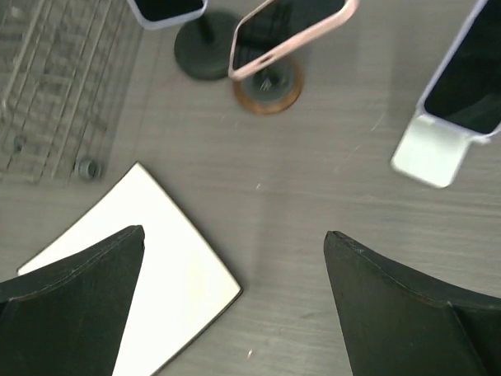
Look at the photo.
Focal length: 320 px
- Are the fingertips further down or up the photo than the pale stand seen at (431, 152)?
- down
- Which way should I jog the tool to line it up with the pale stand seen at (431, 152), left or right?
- right
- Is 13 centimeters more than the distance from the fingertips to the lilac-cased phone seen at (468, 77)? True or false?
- false
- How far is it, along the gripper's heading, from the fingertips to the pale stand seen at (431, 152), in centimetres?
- 19.2 centimeters
